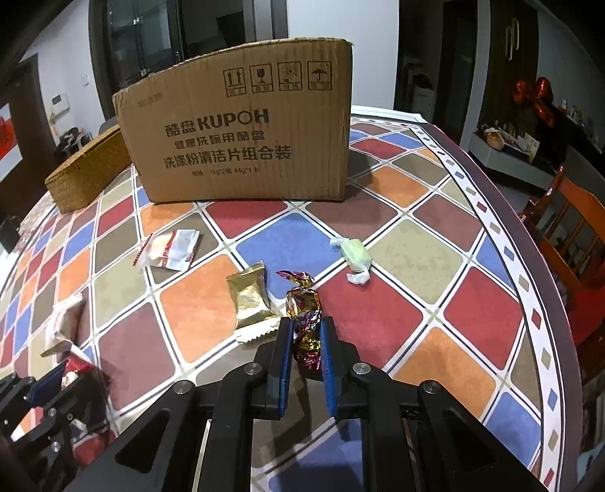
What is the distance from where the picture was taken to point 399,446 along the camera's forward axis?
0.123 ft

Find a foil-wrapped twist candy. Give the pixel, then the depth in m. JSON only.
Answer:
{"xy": [304, 314], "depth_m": 0.111}

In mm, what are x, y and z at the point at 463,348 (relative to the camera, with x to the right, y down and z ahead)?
(106, 65, 116)

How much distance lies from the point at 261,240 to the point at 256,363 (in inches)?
5.06

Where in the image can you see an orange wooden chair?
(584, 206)

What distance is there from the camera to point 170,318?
0.14m

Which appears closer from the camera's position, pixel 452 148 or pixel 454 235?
pixel 454 235

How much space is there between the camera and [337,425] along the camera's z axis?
0.312 ft

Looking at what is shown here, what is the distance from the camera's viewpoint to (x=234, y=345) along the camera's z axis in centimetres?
13.1

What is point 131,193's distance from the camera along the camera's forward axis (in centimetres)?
28.6

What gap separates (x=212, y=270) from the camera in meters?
0.17

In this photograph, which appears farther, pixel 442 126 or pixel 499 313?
pixel 442 126

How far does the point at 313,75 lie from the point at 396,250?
148mm

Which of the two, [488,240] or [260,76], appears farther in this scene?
[488,240]

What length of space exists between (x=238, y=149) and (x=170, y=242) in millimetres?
100

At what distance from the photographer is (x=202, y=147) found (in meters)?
0.19

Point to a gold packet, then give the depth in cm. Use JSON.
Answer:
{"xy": [251, 299], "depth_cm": 14.1}

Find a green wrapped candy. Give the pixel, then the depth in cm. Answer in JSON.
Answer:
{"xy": [355, 257], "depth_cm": 16.2}

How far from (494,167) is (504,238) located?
213.9 centimetres

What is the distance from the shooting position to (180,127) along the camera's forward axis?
17.0 cm

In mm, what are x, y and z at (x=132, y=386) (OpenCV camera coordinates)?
(-116, 92, 105)
